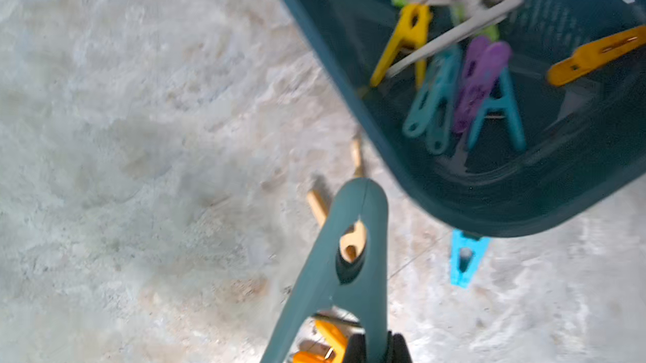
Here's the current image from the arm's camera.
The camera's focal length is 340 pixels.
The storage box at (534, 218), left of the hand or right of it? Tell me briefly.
For alignment with the storage box at (534, 218), the direction of travel is right.

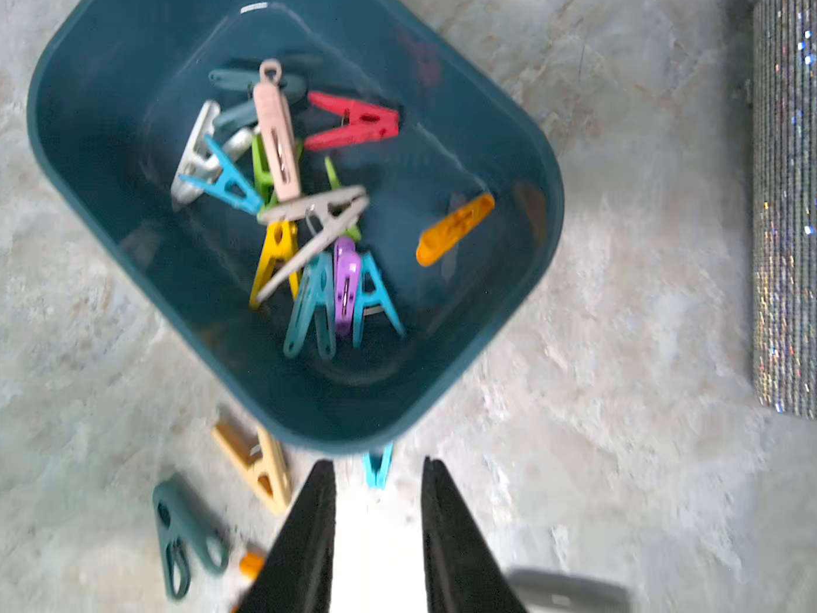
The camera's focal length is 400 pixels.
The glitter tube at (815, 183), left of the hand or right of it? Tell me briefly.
For alignment with the glitter tube at (815, 183), the direction of travel is right.

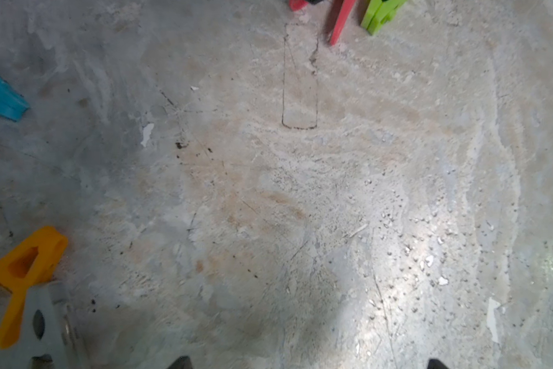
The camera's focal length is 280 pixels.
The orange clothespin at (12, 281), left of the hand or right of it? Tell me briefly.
For alignment with the orange clothespin at (12, 281), the direction of travel is left.

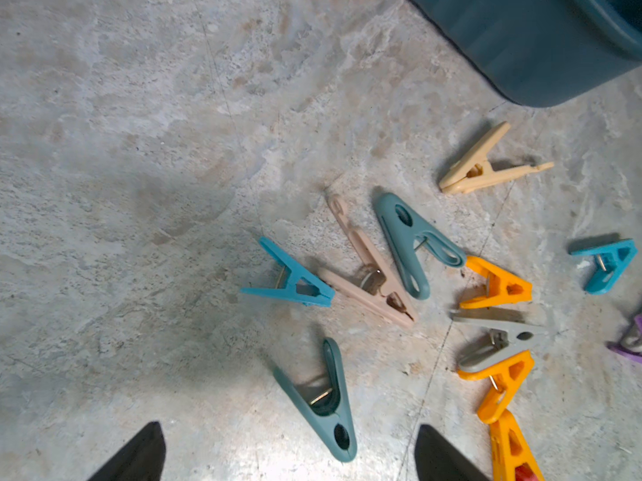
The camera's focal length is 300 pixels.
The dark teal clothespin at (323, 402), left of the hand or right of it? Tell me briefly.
For alignment with the dark teal clothespin at (323, 402), the direction of travel is right.

